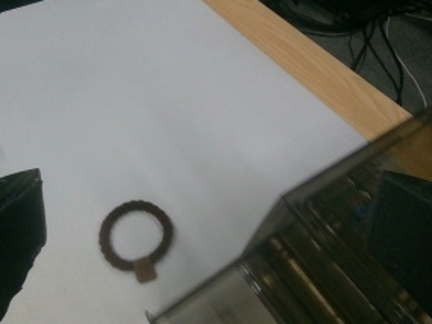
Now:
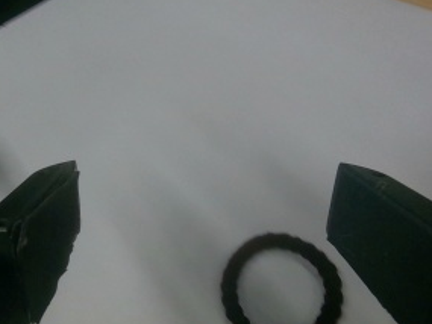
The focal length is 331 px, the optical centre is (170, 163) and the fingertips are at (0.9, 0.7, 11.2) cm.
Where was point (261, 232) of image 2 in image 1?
[132, 200]
